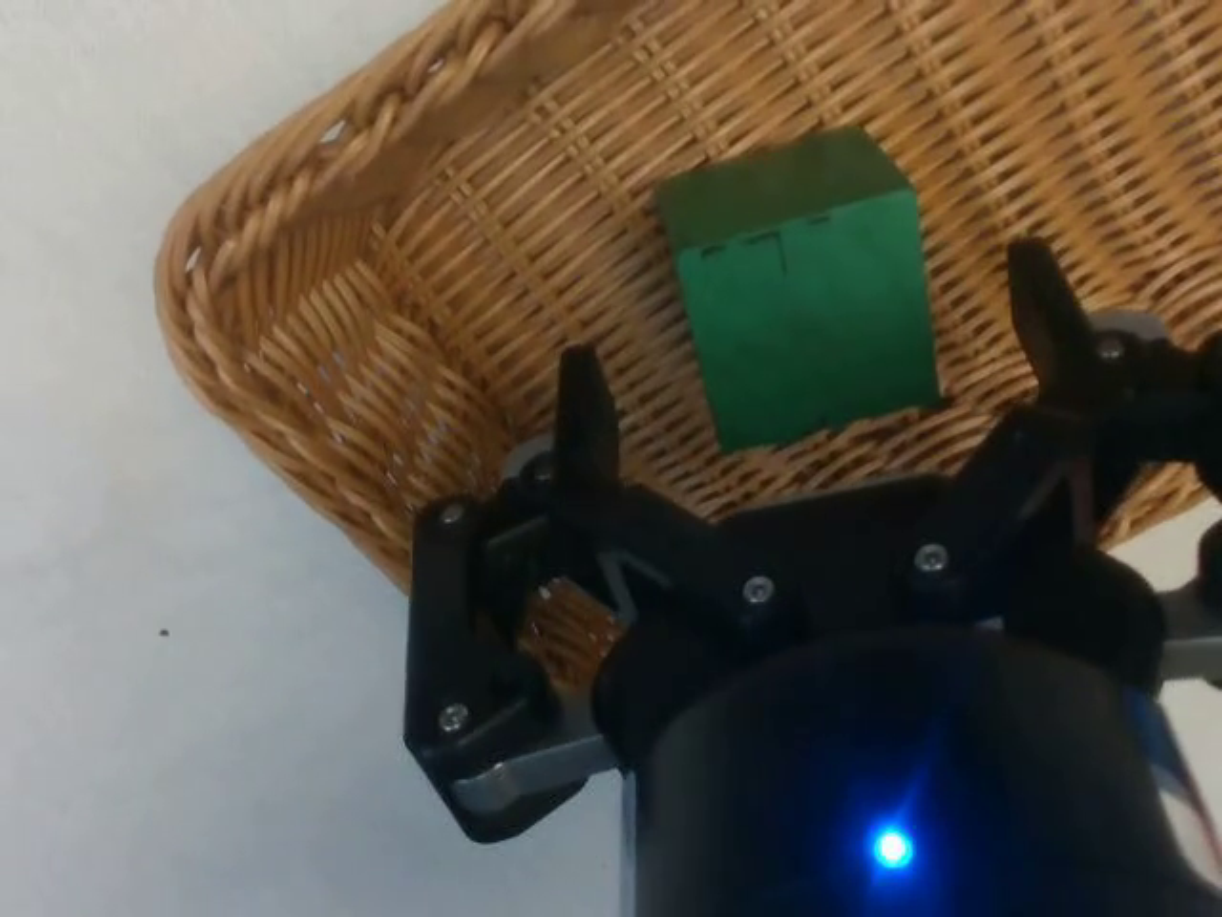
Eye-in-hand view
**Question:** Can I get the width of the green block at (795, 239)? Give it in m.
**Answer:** I'd estimate 0.048 m.

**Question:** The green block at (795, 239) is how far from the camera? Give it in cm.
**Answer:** It's about 23.2 cm away.

